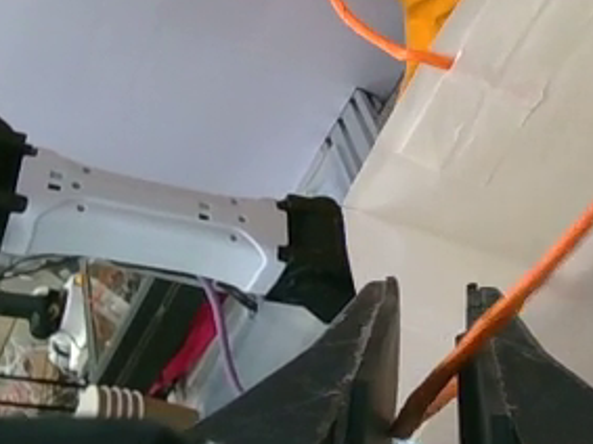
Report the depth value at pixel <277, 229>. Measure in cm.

65.4 cm

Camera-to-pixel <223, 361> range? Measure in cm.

109.2 cm

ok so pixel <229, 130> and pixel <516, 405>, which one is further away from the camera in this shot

Pixel <229, 130>

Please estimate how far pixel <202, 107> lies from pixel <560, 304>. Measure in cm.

78.7 cm

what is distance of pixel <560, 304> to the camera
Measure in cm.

19.4 cm

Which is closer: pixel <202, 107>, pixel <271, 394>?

Pixel <271, 394>

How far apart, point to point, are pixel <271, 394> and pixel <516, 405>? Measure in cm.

2.7 cm

